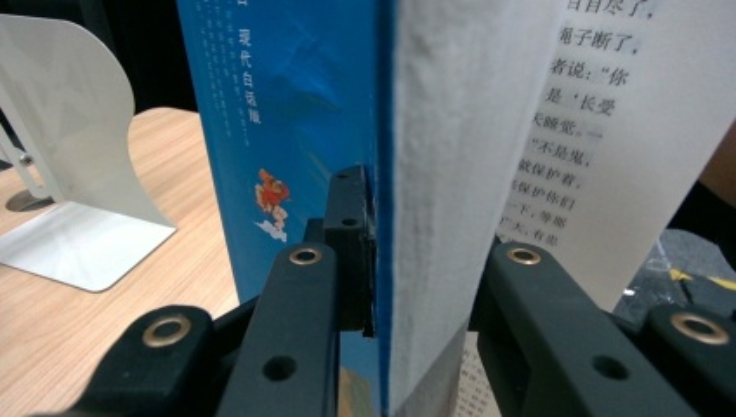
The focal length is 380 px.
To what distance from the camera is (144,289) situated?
11.31 inches

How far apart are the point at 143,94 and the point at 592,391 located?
156.6 centimetres

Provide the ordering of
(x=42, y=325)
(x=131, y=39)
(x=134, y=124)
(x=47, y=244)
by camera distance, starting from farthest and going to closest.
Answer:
(x=131, y=39) → (x=134, y=124) → (x=47, y=244) → (x=42, y=325)

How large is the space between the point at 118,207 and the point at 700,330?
412 millimetres

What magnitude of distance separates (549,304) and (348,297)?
0.041m

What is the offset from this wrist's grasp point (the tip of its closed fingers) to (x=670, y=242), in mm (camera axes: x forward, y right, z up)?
(1279, 1128, -122)

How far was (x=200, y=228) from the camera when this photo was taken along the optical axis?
34.9 centimetres

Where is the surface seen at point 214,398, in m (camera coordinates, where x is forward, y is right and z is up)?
(0.061, -0.025, -0.031)

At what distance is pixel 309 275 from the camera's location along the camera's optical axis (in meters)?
0.069

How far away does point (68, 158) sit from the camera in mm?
338

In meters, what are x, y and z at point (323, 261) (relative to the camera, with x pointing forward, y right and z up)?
(0.074, -0.008, -0.010)

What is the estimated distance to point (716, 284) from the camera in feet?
4.013

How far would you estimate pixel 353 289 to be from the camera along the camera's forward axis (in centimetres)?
8.4

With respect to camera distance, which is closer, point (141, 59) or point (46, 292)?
point (46, 292)

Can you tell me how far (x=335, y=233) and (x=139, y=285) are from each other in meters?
0.274

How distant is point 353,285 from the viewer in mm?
83

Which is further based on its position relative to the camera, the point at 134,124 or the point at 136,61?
the point at 136,61

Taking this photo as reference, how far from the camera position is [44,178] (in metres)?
0.352

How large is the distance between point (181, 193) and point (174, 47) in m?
1.109

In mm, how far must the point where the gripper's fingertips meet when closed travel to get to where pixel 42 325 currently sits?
285

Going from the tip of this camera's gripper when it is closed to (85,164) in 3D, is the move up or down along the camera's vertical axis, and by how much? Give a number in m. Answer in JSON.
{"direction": "up", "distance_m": 0.046}

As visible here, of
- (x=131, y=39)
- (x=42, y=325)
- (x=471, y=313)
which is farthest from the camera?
(x=131, y=39)

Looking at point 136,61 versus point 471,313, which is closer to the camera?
point 471,313

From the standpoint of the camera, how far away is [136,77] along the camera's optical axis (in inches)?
50.47

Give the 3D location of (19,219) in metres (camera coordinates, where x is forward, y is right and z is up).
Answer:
(0.348, -0.323, -0.011)

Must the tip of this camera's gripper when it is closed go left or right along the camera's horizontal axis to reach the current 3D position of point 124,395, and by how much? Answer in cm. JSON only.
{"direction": "left", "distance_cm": 4.1}

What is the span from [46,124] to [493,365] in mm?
403
